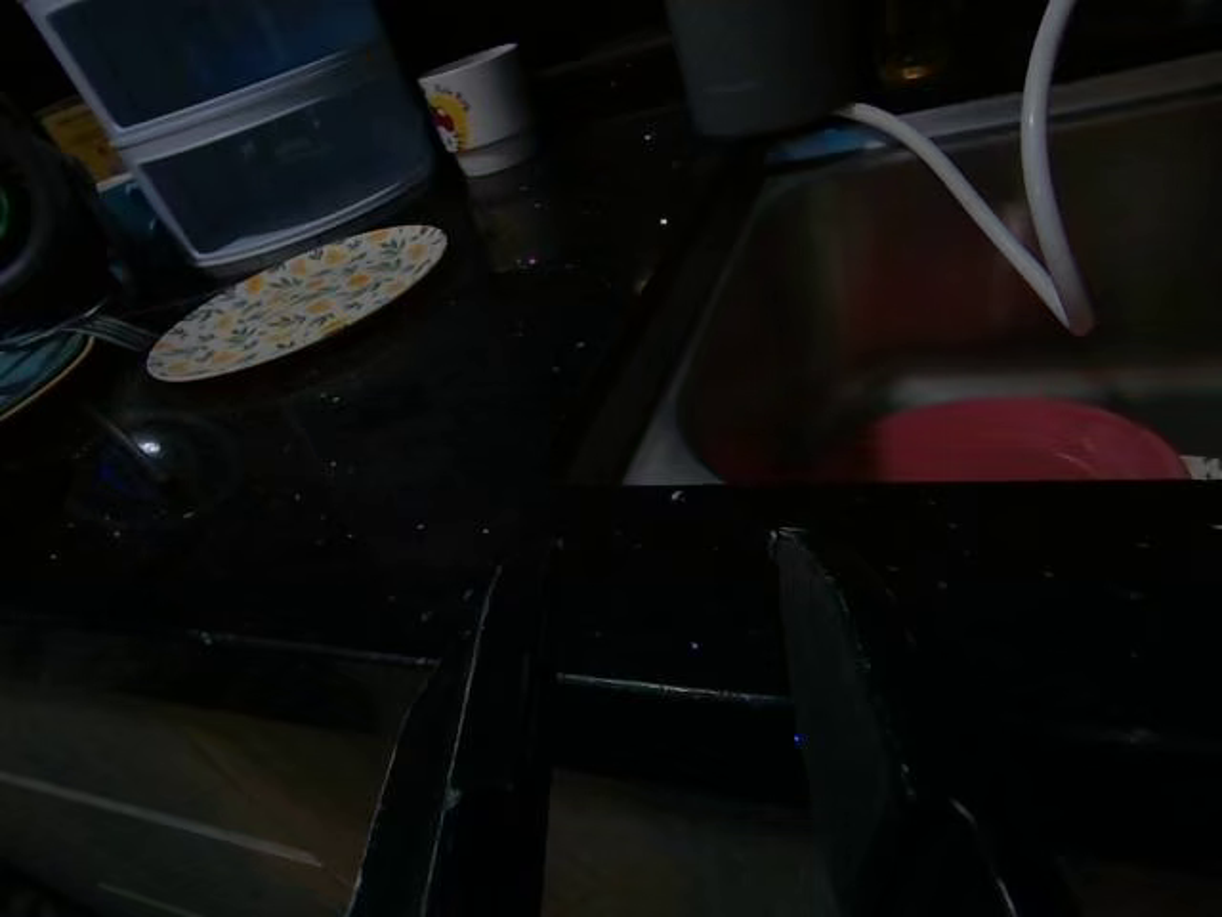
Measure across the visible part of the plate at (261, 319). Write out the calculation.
True size ≈ 19.7 cm
Endpoints: (151, 372), (443, 234)
Size in pixels = √((443 - 151)² + (372 - 234)²) = 323 px
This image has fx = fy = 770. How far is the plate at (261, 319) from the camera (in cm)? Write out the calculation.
Depth = focal length × true size / size in pixels = 770 × 19.7 / 323 = 47.0 cm
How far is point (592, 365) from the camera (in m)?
0.310
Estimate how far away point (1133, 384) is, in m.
0.500
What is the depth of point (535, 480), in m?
0.254
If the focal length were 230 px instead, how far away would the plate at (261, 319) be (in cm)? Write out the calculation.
Depth = focal length × true size / size in pixels = 230 × 19.7 / 323 = 14.0 cm
